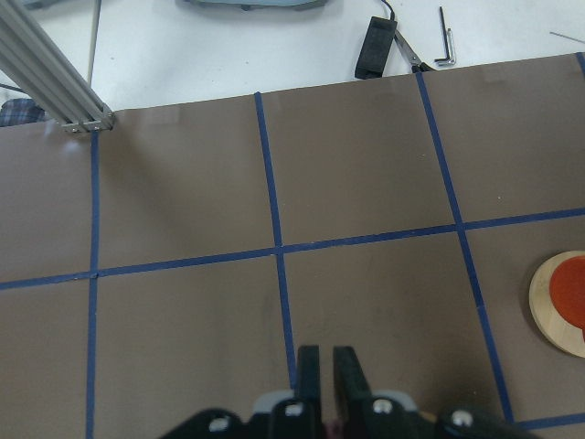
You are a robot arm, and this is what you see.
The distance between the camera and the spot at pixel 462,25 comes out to 72.4 centimeters.
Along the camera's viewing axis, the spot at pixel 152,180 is 58.6 centimeters out.
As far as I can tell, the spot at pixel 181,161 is 59.3 centimeters from the camera.
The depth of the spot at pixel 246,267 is 54.4 centimeters.
